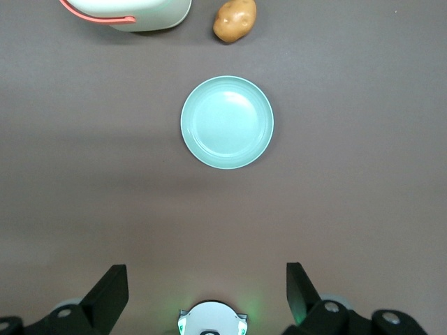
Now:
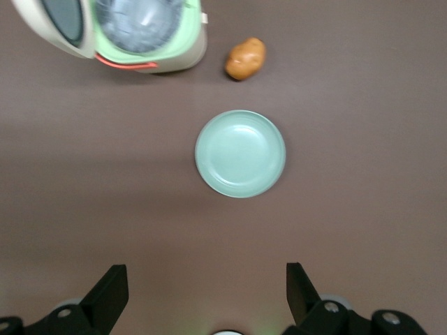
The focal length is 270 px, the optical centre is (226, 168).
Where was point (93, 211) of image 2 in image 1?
[73, 181]
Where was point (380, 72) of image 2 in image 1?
[379, 38]
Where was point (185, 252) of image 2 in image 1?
[169, 224]
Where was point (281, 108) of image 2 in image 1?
[272, 75]
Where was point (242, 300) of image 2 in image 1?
[227, 272]
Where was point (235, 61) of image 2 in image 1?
[224, 20]
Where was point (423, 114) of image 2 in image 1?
[420, 86]
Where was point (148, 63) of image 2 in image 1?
[126, 17]
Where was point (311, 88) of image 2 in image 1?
[304, 54]
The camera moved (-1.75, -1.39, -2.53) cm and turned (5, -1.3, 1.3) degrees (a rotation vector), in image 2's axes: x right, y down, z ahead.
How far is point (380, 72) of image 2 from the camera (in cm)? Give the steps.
Match in image 1: (379, 38)
Lens distortion: small
Without the rotation = (379, 38) rotated by (-5, 1.3, -1.3) degrees = (379, 61)
Parallax in y = 61 - 72 = -11 px
Pixels from centre = 61 - 168 = -107 px
Depth = (focal length * move down - pixels from centre * move ahead) / parallax = (270 * (-1.39) - (-107) * (-2.53)) / (-11) = (-375.3 - 270.71) / (-11) = -646.01 / (-11) = 58.7 cm
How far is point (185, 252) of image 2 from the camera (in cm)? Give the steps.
Match in image 1: (169, 224)
Lens distortion: small
Without the rotation = (169, 224) rotated by (-5, 1.3, -1.3) degrees = (176, 250)
Parallax in x = 176 - 185 = -9 px, too small to triangulate
Estimated depth ~ 68.5 cm
